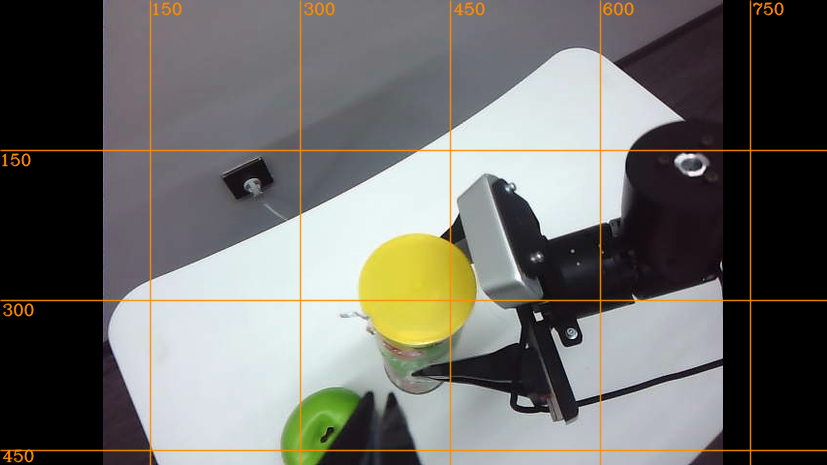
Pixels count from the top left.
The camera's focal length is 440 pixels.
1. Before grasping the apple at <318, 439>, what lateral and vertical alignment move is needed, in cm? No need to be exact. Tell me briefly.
7 centimeters to the left and 23 centimeters down to line up with the apple at <318, 439>.
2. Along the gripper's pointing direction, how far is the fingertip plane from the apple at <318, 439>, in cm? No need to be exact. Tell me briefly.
16 centimeters along the approach axis.
